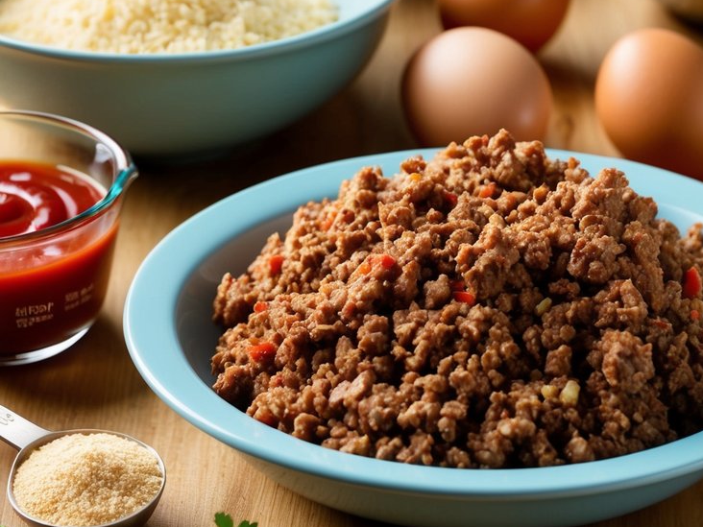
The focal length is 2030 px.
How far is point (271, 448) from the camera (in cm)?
53.5
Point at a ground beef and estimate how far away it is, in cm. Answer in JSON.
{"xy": [488, 318], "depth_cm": 55.9}
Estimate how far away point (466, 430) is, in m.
0.55
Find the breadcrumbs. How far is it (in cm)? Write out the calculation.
Location: (86, 480)
Opposite edges: (14, 489), (161, 470)
Apparent size = √((161 − 14)² + (489 − 470)²) = 148 px
Physical size ≈ 4.1 cm
Distance from the camera = focal length × physical size ÷ apparent size = 2030 × 4.1 ÷ 148 = 56.2 cm
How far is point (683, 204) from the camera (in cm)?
63.6
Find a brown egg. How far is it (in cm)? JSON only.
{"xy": [666, 103], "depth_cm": 68.9}
